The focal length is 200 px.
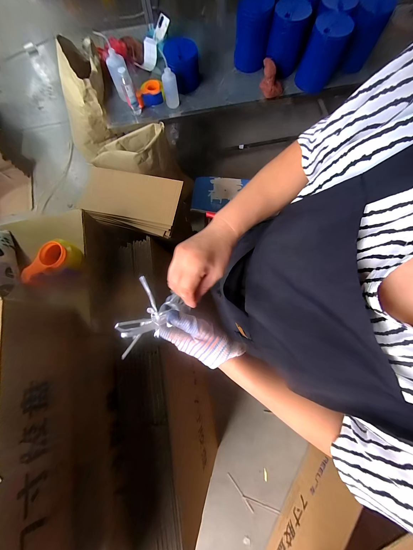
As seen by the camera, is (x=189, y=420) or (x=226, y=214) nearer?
(x=226, y=214)

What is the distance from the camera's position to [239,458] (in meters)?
1.127

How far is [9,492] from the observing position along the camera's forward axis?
363 millimetres

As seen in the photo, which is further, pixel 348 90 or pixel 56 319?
pixel 348 90

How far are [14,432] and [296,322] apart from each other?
1.824 ft

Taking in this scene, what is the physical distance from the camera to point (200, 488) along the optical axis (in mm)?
798

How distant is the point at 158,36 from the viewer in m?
1.239

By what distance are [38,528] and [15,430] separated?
0.198m

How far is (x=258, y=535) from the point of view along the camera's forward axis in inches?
41.51

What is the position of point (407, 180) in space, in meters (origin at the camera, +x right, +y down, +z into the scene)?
(0.154, -0.072, 0.156)

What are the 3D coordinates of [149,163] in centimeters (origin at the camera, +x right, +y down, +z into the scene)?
(-31.2, -61.6, 112.2)

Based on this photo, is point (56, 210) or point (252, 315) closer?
point (252, 315)

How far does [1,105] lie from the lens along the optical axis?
179.2cm

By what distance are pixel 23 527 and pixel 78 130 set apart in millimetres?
1684

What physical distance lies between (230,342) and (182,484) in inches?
28.83

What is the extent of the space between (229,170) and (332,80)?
2.502 ft

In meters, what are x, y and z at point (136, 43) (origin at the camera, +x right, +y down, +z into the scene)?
(-0.452, -1.500, 1.323)

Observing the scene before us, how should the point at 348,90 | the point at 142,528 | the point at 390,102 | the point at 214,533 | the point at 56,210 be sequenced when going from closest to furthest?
1. the point at 390,102
2. the point at 142,528
3. the point at 214,533
4. the point at 348,90
5. the point at 56,210

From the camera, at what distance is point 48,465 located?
17.63 inches

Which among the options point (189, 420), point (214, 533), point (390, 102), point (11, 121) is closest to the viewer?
point (390, 102)

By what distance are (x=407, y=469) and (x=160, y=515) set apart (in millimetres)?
761

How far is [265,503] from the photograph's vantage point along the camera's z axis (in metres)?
1.081

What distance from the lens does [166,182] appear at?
869 millimetres
